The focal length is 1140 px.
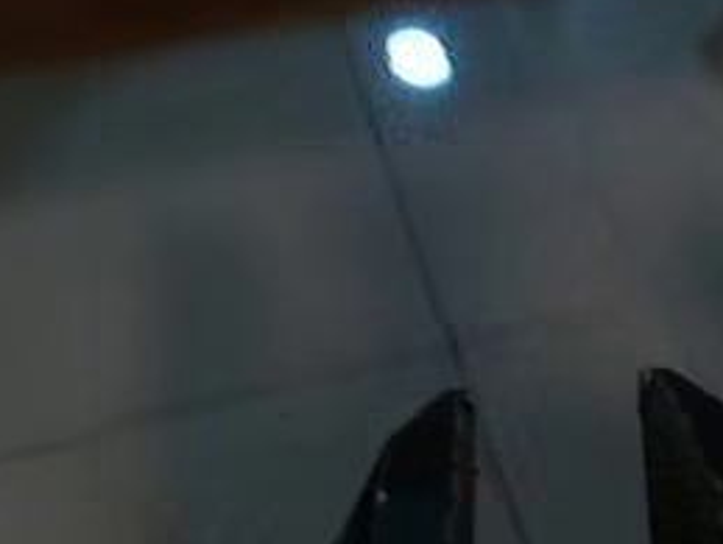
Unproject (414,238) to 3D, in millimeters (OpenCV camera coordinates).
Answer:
(49, -30, 1026)

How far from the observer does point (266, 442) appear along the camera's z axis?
0.916 metres

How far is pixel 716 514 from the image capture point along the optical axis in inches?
3.29

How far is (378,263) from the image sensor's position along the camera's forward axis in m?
1.010

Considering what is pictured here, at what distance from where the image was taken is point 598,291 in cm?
99.7

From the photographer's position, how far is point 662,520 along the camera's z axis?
0.307ft

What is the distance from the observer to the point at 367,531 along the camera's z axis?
0.087 m

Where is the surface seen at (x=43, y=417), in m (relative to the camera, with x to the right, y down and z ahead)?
(-0.252, 0.116, 0.936)

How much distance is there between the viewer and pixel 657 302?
3.238 feet

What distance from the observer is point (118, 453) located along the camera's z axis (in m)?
0.916

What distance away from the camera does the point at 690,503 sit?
0.088 meters
